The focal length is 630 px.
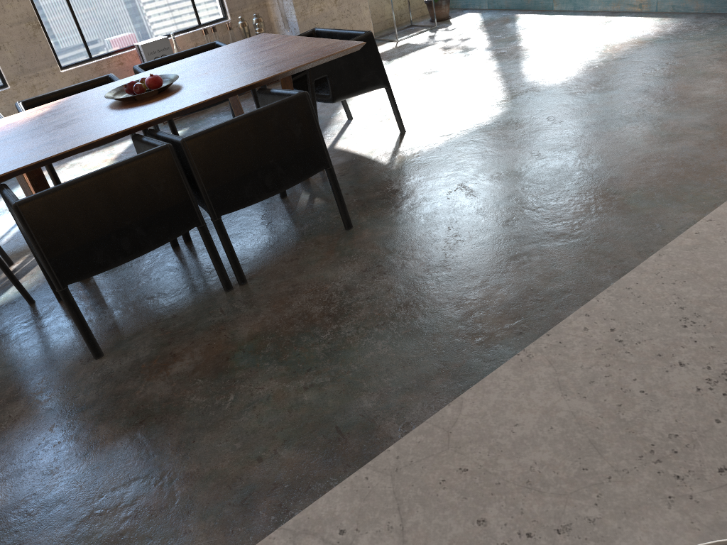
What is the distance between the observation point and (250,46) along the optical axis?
430 centimetres

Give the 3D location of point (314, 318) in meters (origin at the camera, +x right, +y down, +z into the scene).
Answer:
(-0.21, 0.20, 2.73)

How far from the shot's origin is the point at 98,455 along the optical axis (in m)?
2.26

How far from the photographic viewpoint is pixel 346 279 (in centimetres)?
296

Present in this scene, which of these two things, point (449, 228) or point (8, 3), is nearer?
point (449, 228)

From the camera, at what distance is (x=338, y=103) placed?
5.41 m

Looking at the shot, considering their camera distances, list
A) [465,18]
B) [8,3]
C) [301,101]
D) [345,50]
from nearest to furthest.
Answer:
[301,101]
[345,50]
[8,3]
[465,18]

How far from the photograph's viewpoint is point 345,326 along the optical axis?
104 inches

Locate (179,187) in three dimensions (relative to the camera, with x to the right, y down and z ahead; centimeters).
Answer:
(-84, -38, 286)

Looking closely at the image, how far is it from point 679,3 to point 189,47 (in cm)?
471

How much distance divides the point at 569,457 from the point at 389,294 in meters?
2.07

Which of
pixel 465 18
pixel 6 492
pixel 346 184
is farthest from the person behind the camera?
pixel 465 18

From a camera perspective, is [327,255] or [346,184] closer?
[327,255]

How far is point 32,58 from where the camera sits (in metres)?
5.65

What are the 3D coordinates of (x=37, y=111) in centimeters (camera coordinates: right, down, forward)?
(-200, -99, 385)

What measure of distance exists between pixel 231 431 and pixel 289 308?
74 centimetres

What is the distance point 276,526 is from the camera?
1.86 meters

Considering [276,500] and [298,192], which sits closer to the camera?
[276,500]

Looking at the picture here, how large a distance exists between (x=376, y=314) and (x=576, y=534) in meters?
2.05

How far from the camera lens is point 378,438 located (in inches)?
81.5

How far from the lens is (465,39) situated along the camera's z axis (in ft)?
21.3

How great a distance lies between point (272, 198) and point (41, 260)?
1.59 metres

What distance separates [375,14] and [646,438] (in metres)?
7.63
